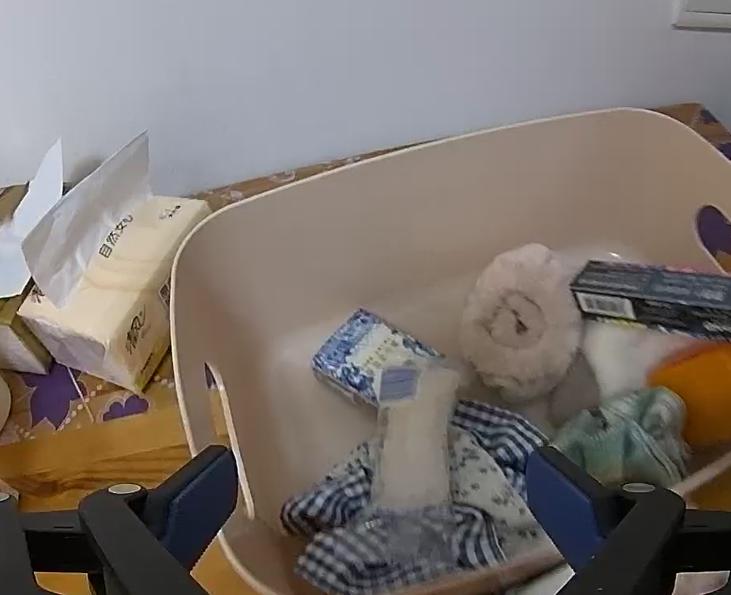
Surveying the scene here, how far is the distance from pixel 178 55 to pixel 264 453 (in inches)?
11.45

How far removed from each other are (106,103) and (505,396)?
0.360m

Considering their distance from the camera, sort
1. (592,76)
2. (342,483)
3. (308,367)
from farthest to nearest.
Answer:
1. (592,76)
2. (308,367)
3. (342,483)

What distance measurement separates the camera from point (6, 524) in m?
0.078

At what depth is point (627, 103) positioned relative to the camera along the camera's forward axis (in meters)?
0.482

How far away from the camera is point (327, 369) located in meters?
0.341

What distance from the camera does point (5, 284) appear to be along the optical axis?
1.151 feet

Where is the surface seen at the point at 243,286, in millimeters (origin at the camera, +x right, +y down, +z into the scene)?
(-66, -6, 322)

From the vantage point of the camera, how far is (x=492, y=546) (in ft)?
0.819

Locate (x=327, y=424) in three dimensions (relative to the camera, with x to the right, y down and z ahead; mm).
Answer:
(-22, 72, 338)

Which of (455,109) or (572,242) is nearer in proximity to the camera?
(572,242)

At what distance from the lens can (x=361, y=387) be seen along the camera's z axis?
1.084ft

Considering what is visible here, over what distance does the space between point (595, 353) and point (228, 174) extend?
12.87 inches

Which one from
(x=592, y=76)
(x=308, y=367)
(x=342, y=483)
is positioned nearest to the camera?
(x=342, y=483)

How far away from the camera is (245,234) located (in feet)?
0.984

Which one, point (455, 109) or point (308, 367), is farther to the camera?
point (455, 109)

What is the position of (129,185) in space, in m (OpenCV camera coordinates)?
(-0.145, -0.069, 0.346)

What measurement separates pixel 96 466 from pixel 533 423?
0.261m

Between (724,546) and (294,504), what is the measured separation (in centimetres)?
23.1

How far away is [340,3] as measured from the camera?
1.301 ft

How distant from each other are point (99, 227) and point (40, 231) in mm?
45

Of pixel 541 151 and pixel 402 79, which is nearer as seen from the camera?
pixel 541 151

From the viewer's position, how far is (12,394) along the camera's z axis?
14.82 inches
